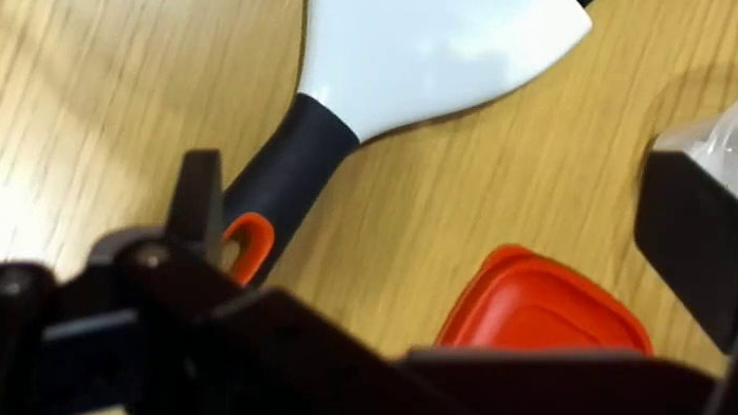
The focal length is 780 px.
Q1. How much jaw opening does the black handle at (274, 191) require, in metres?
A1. Roughly 0.034 metres

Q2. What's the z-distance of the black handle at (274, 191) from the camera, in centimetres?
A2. Roughly 34.1 centimetres

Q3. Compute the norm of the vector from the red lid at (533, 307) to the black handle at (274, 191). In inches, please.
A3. Roughly 6.0 inches

